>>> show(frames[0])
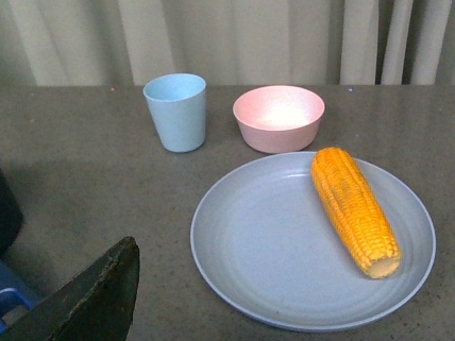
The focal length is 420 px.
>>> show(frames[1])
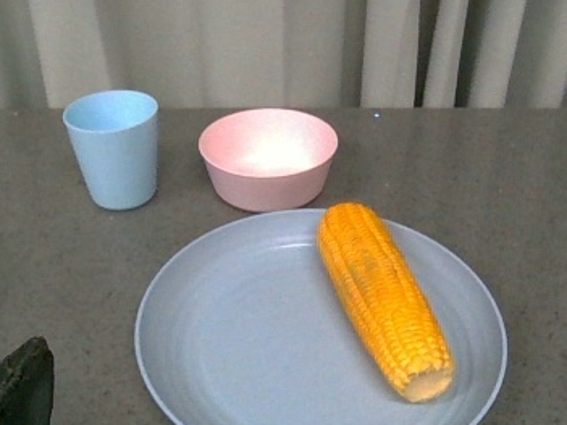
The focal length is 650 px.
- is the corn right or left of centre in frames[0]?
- Right.
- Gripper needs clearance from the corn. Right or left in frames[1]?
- Left.
